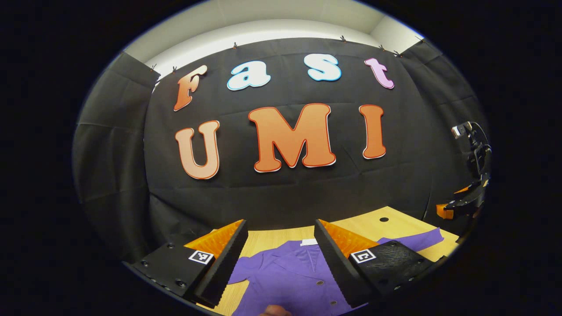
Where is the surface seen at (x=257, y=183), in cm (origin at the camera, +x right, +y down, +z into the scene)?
(-10.8, 11.8, 66.1)

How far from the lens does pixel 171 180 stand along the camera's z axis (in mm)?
674

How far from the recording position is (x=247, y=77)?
0.618 m

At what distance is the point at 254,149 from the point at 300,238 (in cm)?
56.0

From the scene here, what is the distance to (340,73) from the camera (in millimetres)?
570

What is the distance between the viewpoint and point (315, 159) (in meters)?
0.622

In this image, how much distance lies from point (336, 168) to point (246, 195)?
472 mm

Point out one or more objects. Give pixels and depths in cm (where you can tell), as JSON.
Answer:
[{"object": "purple garment", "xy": [290, 276]}, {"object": "table", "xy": [281, 235], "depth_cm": 67.9}, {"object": "black wall", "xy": [281, 188], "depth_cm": 66.9}]

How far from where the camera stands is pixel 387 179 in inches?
24.32

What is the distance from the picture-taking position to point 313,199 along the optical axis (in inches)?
26.43

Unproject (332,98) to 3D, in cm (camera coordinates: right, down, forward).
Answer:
(25.2, -35.1, 58.9)

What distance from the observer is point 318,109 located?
596 mm

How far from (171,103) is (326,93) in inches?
37.46

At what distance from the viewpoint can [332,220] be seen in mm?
691

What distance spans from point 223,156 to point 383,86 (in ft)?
3.362
